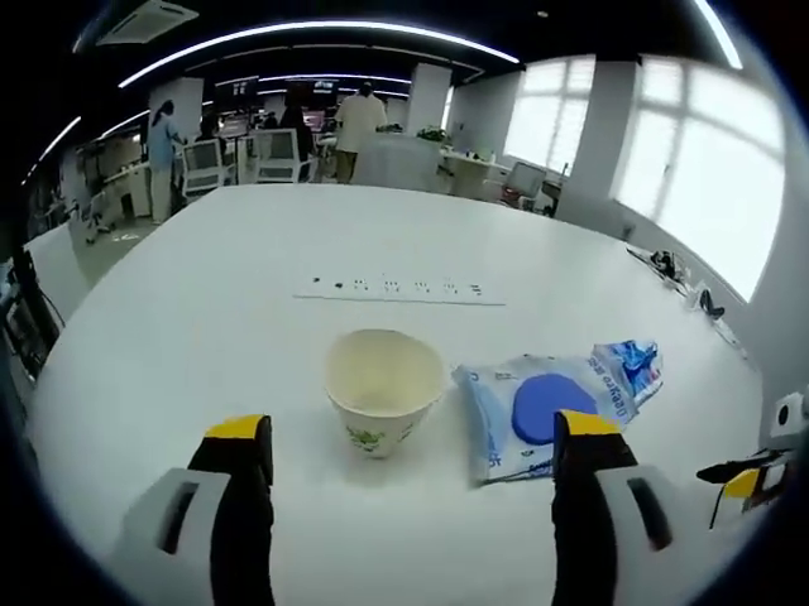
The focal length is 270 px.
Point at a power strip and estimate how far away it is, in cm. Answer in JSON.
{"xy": [344, 287], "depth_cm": 34.1}
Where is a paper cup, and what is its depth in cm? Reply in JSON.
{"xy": [383, 373], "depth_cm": 18.3}
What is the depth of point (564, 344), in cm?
32.1
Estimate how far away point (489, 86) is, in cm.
386.5
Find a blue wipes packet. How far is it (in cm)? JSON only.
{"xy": [512, 398], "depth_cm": 22.5}
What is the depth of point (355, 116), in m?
1.990
